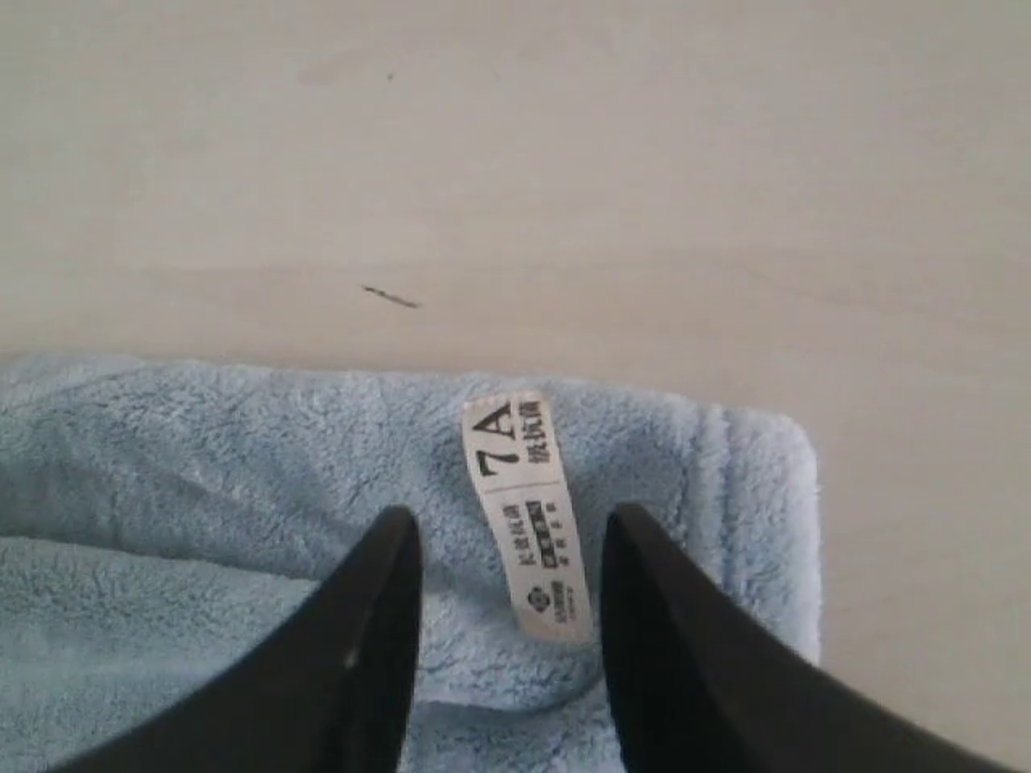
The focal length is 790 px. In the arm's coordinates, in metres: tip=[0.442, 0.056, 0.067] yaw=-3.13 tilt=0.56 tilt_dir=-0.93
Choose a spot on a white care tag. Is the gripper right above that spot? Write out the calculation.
White care tag: pixel (513, 459)
Where the gripper would land: (593, 521)
Offset right in the picture ~ -0.017 m
Offset up in the picture ~ 0.012 m
Picture right, in the arm's axes = (cos(yaw), sin(yaw)) = (cos(-3.13), sin(-3.13)) = (-1.000, -0.012)
Picture up, in the arm's axes = (-sin(yaw), cos(yaw)) = (0.012, -1.000)
Move = offset right * picture right + offset up * picture up = -0.017 * (-1.000, -0.012) + 0.012 * (0.012, -1.000) = (0.017, -0.012) m
Goal = tip + move = (0.442, 0.056) + (0.017, -0.012) = (0.459, 0.044) m
Distance to move = sqrt(0.017**2 + (-0.012)**2) = 0.021 m
Lined up (within 0.02 m)? 0.021 >= 0.02, so no
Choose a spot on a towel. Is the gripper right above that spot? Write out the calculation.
Towel: pixel (181, 498)
Where the gripper would land: (593, 521)
Offset right in the picture ~ -0.117 m
Offset up in the picture ~ -0.001 m
Picture right, in the arm's axes = (cos(yaw), sin(yaw)) = (cos(-3.13), sin(-3.13)) = (-1.000, -0.012)
Picture up, in the arm's axes = (-sin(yaw), cos(yaw)) = (0.012, -1.000)
Move = offset right * picture right + offset up * picture up = -0.117 * (-1.000, -0.012) + (-0.001) * (0.012, -1.000) = (0.117, 0.002) m
Goal = tip + move = (0.442, 0.056) + (0.117, 0.002) = (0.559, 0.058) m
Distance to move = sqrt(0.117**2 + 0.002**2) = 0.117 m
Lined up (within 0.02 m)? 0.117 >= 0.02, so no
